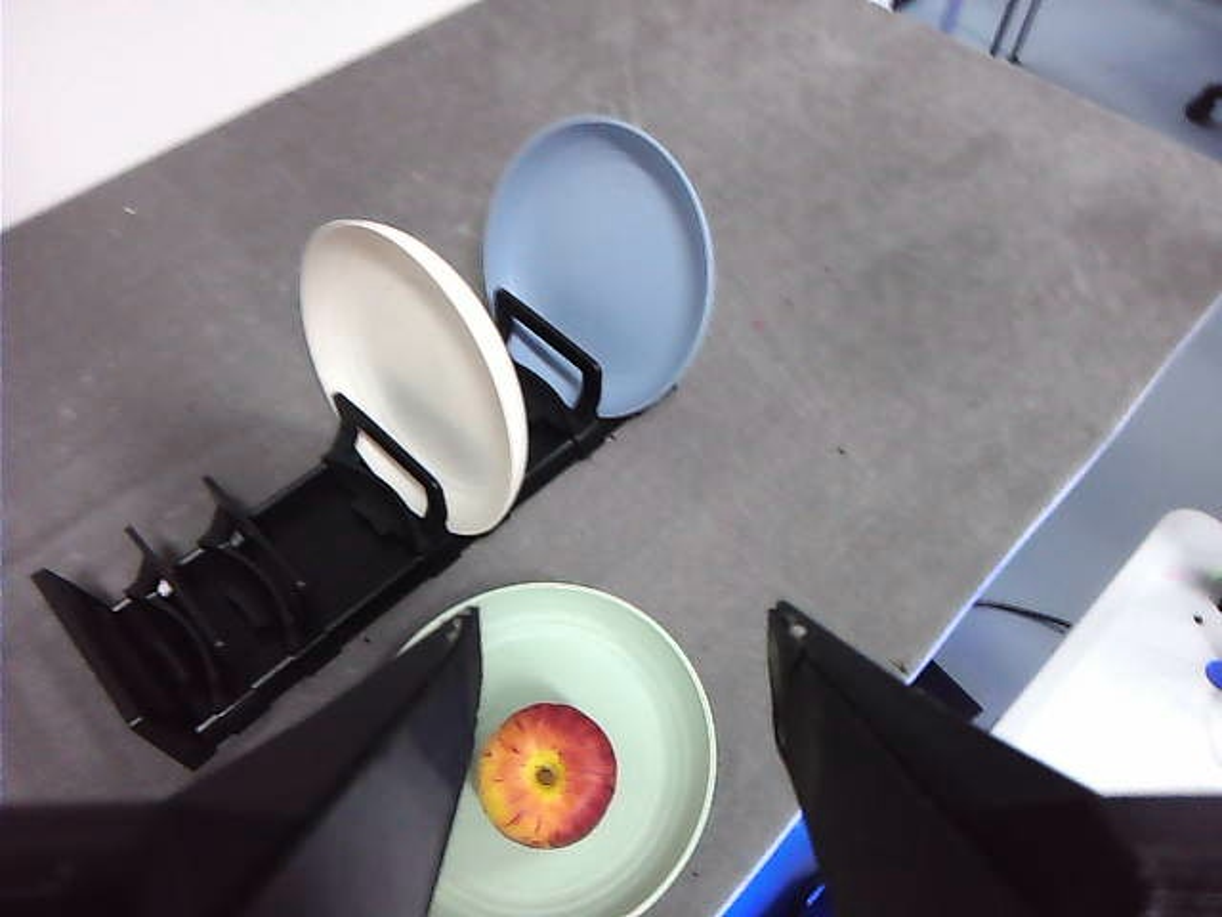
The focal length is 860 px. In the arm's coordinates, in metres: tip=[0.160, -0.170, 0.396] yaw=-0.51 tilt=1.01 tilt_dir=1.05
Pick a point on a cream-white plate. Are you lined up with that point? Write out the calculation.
Cream-white plate: at (411, 373)
Where the gripper would land if lowered vertically: below the picture
Offset right in the picture ≈ -0.134 m
Offset up in the picture ≈ 0.319 m
Picture right, in the arm's axes = (cos(yaw), sin(yaw)) = (cos(-0.51), sin(-0.51)) = (0.873, -0.488)
Picture up, in the arm's axes = (-sin(yaw), cos(yaw)) = (0.488, 0.873)
Move = offset right * picture right + offset up * picture up = -0.134 * (0.873, -0.488) + 0.319 * (0.488, 0.873) = (0.039, 0.344) m
New position = tip + move = (0.160, -0.170) + (0.039, 0.344) = (0.199, 0.174) m
Distance to move = sqrt(0.039^2 + 0.344^2) = 0.346 m
Lined up (within 0.02 m)? 0.346 >= 0.02, so no
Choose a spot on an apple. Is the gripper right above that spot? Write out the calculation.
Apple: at (548, 774)
Where the gripper would land if lowered vertically: below the picture
Offset right in the picture ≈ -0.037 m
Offset up in the picture ≈ 0.079 m
Picture right, in the arm's axes = (cos(yaw), sin(yaw)) = (cos(-0.51), sin(-0.51)) = (0.873, -0.488)
Picture up, in the arm's axes = (-sin(yaw), cos(yaw)) = (0.488, 0.873)
Move = offset right * picture right + offset up * picture up = -0.037 * (0.873, -0.488) + 0.079 * (0.488, 0.873) = (0.006, 0.087) m
New position = tip + move = (0.160, -0.170) + (0.006, 0.087) = (0.166, -0.083) m
Distance to move = sqrt(0.006^2 + 0.087^2) = 0.087 m
Lined up (within 0.02 m)? 0.087 >= 0.02, so no
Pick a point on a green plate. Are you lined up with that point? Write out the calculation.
Green plate: at (640, 669)
Where the gripper would land if lowered vertically: below the picture
Offset right in the picture ≈ 0.011 m
Offset up in the picture ≈ 0.159 m
Picture right, in the arm's axes = (cos(yaw), sin(yaw)) = (cos(-0.51), sin(-0.51)) = (0.873, -0.488)
Picture up, in the arm's axes = (-sin(yaw), cos(yaw)) = (0.488, 0.873)
Move = offset right * picture right + offset up * picture up = 0.011 * (0.873, -0.488) + 0.159 * (0.488, 0.873) = (0.087, 0.133) m
New position = tip + move = (0.160, -0.170) + (0.087, 0.133) = (0.247, -0.037) m
Distance to move = sqrt(0.087^2 + 0.133^2) = 0.159 m
Lined up (within 0.02 m)? 0.159 >= 0.02, so no
